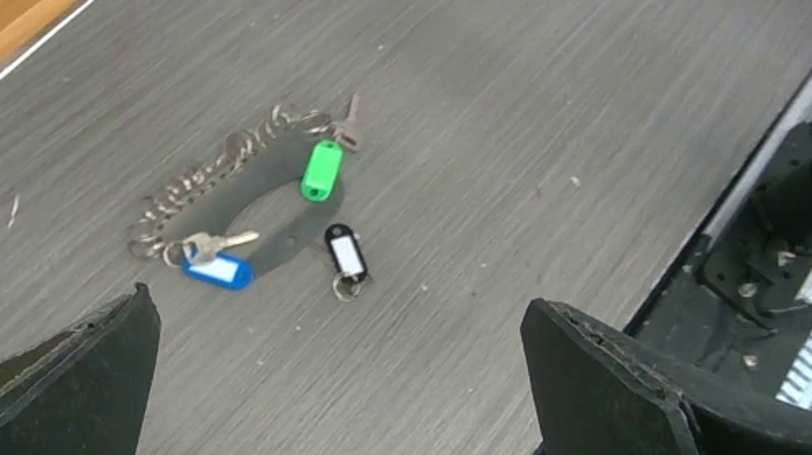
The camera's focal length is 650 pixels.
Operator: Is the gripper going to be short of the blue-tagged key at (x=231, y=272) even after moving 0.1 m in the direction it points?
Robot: yep
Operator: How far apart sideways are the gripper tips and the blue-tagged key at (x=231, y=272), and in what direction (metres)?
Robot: left 0.082
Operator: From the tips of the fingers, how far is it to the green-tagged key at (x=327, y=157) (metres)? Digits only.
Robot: 0.340
